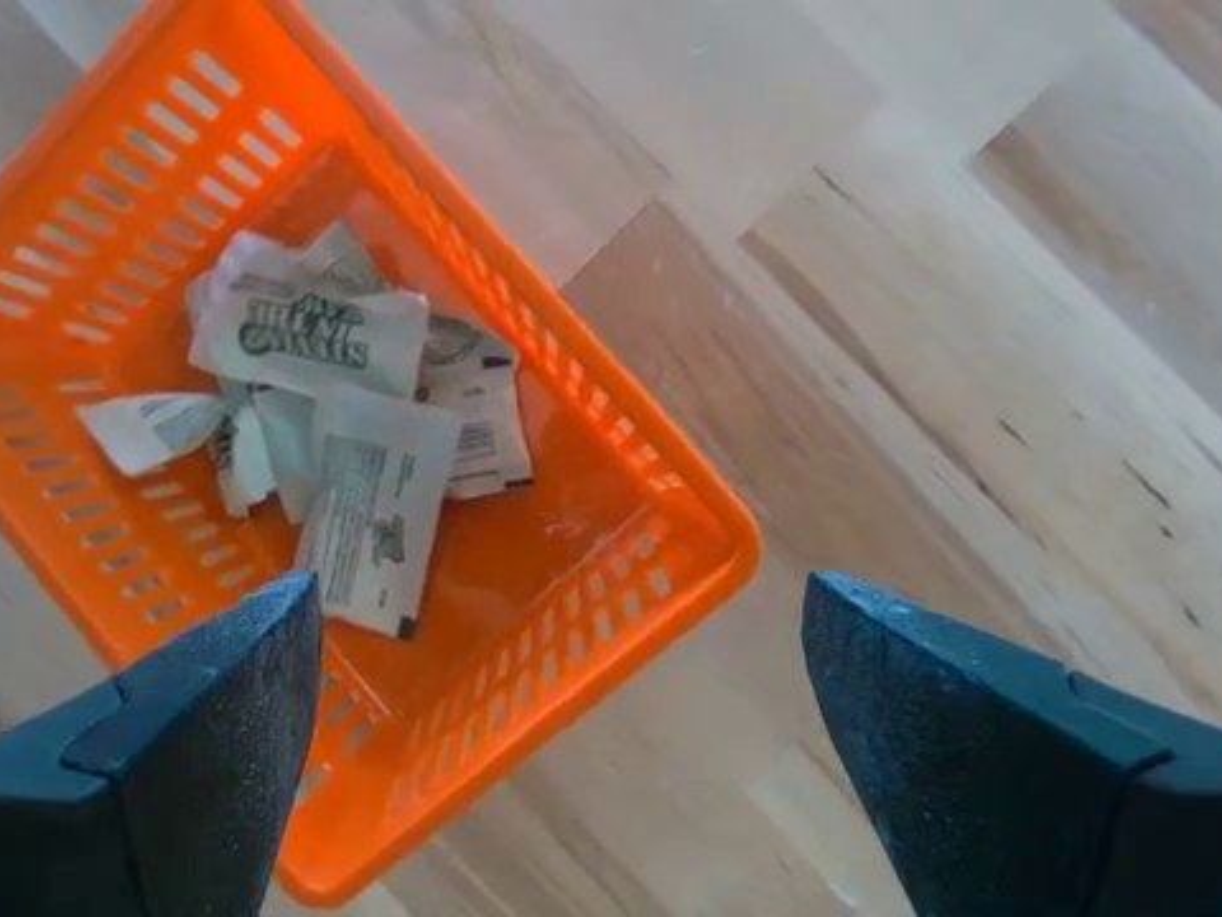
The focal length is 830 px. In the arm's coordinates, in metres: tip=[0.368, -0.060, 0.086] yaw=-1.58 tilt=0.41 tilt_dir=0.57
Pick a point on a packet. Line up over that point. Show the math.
Packet: at (385, 436)
Where the gripper would land: (628, 538)
Gap right in the picture ~ -0.055 m
Gap up in the picture ~ 0.023 m
Picture right, in the arm's axes = (cos(yaw), sin(yaw)) = (cos(-1.58), sin(-1.58)) = (-0.009, -1.000)
Picture up, in the arm's axes = (-sin(yaw), cos(yaw)) = (1.000, -0.009)
Move = gap right * picture right + gap up * picture up = -0.055 * (-0.009, -1.000) + 0.023 * (1.000, -0.009) = (0.023, 0.055) m
New position = tip + move = (0.368, -0.060) + (0.023, 0.055) = (0.391, -0.005) m
Distance to move = sqrt(0.023**2 + 0.055**2) = 0.060 m
Lined up already (within 0.02 m)? 0.060 >= 0.02, so no
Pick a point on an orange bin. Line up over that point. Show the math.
Orange bin: at (225, 131)
Where the gripper would land: (628, 538)
Gap right in the picture ~ -0.089 m
Gap up in the picture ~ 0.092 m
Picture right, in the arm's axes = (cos(yaw), sin(yaw)) = (cos(-1.58), sin(-1.58)) = (-0.009, -1.000)
Picture up, in the arm's axes = (-sin(yaw), cos(yaw)) = (1.000, -0.009)
Move = gap right * picture right + gap up * picture up = -0.089 * (-0.009, -1.000) + 0.092 * (1.000, -0.009) = (0.093, 0.088) m
New position = tip + move = (0.368, -0.060) + (0.093, 0.088) = (0.461, 0.028) m
Distance to move = sqrt(0.093**2 + 0.088**2) = 0.128 m
Lined up already (within 0.02 m)? 0.128 >= 0.02, so no
